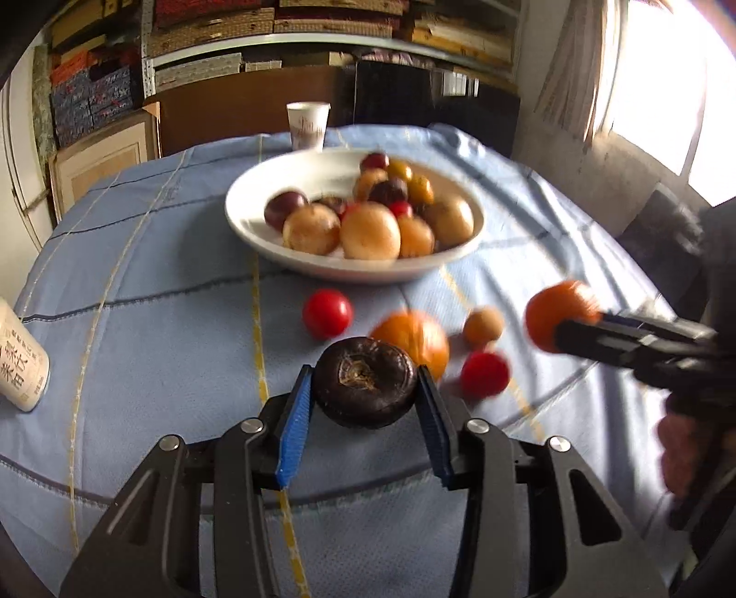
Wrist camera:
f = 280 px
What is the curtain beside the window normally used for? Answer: It is used to block light or give privacy at the window.
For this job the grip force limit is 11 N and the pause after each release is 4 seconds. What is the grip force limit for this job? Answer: The grip force limit is 11 N.
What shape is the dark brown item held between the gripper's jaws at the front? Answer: It is round and slightly flattened.
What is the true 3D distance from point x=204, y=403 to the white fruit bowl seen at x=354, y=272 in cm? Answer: 12.7 centimetres.
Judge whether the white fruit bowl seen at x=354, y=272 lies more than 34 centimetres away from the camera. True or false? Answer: False.
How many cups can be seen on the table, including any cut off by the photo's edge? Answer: There are two cups.
